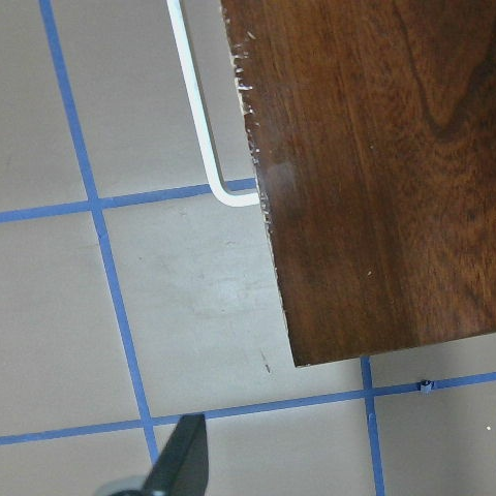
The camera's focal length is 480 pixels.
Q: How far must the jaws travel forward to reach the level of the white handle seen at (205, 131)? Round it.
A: 7 inches
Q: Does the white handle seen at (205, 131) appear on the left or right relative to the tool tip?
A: left
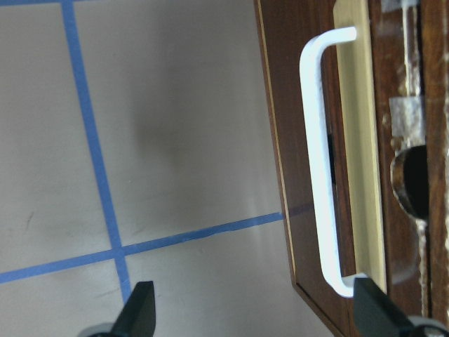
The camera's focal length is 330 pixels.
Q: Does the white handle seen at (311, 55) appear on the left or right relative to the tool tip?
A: right
